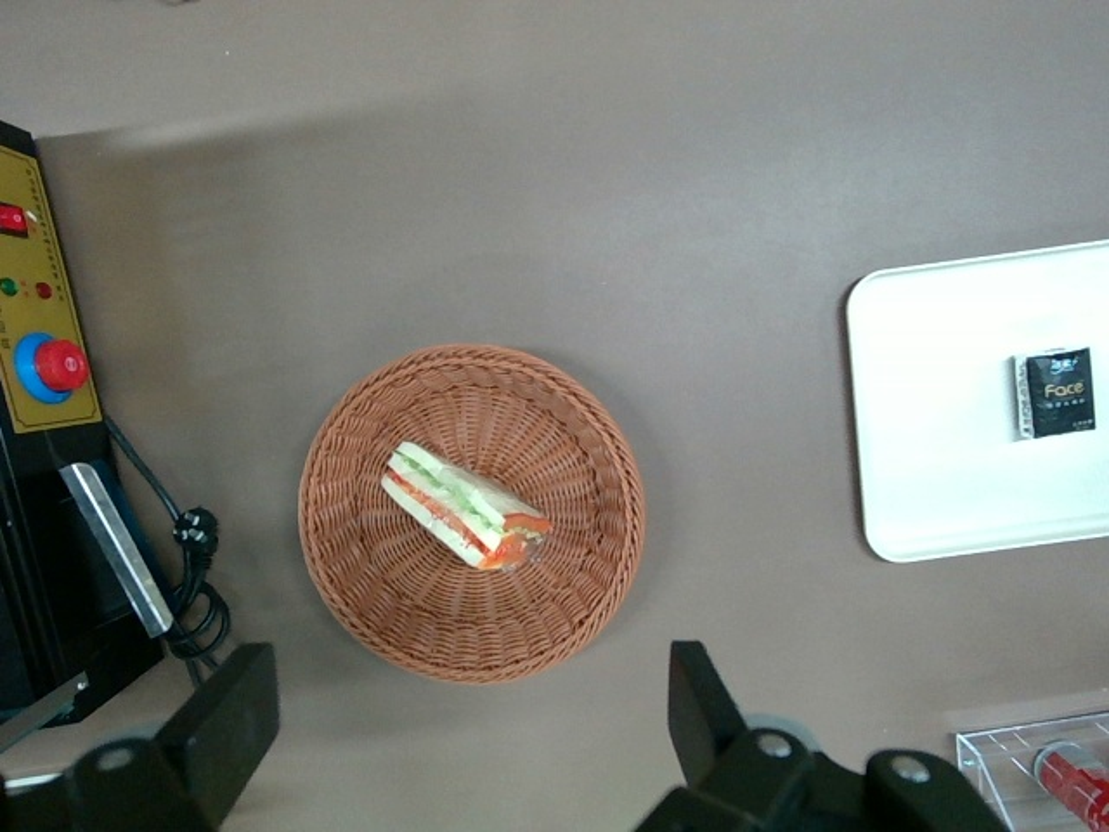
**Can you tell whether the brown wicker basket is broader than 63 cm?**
no

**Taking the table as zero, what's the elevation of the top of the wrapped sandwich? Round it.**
10 cm

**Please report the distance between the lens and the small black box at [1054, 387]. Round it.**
57 cm

